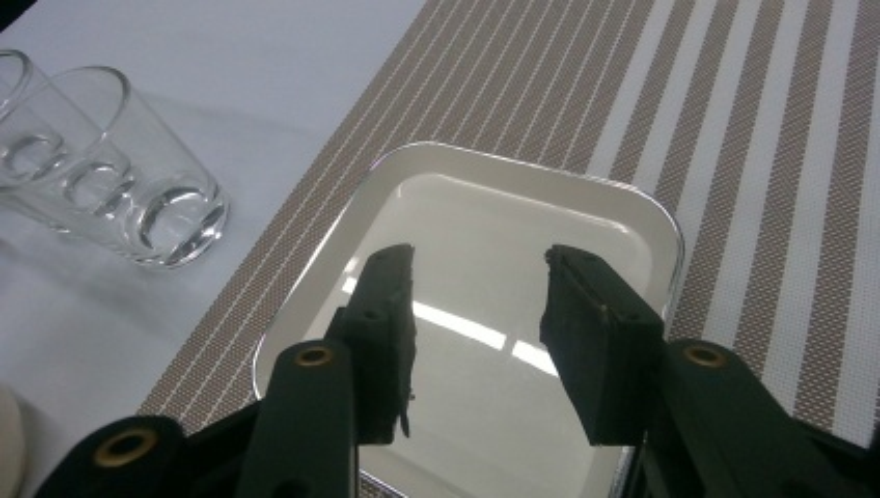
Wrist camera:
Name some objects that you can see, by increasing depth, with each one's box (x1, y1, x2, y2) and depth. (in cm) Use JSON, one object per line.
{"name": "clear drinking glass", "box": [0, 66, 228, 268], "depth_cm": 18.1}
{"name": "white rectangular tray", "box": [253, 143, 683, 498], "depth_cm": 18.1}
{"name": "striped woven placemat", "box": [141, 0, 880, 446], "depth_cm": 22.3}

